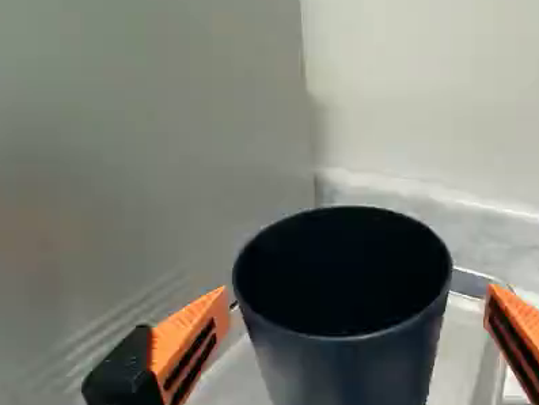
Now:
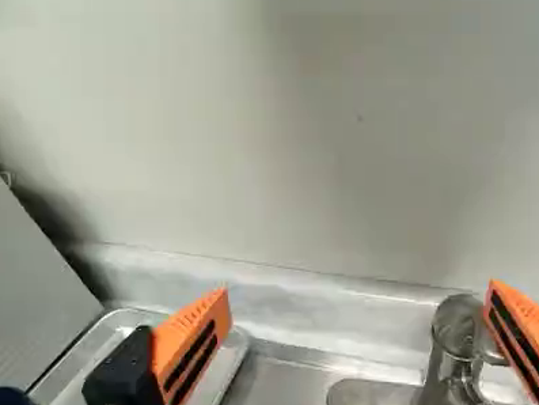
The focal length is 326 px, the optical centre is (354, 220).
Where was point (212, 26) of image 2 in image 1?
out of view
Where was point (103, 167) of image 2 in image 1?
[381, 60]
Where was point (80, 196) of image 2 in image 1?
[330, 102]
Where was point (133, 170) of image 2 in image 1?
[420, 61]
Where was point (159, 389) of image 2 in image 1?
on the gripper
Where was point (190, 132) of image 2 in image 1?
out of view
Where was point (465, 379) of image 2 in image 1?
out of view
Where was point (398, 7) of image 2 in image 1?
out of view
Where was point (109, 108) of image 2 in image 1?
out of view
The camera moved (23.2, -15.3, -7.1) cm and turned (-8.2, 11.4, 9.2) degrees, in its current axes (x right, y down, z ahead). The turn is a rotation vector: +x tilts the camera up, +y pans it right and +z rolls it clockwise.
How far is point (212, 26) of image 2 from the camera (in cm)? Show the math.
Match in image 1: out of view, so can't triangulate
Depth by eye ≈ 26.5 cm
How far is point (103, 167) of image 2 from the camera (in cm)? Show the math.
Match in image 1: (381, 60)
Lens distortion: small
Corrected for the turn = (381, 60) rotated by (8.2, -11.4, -9.2) degrees = (283, -2)
Disparity in x = 283 − 103 = 180 px
Pixels from centre = 283 − 354 = -71 px
Depth = (focal length × move right − pixels from centre × move ahead) ÷ disparity = (326 × 23.2 − (-71) × (-7.1)) ÷ 180 = (7563.2 − 504.1) ÷ 180 = 7059.1 ÷ 180 = 39.2 cm
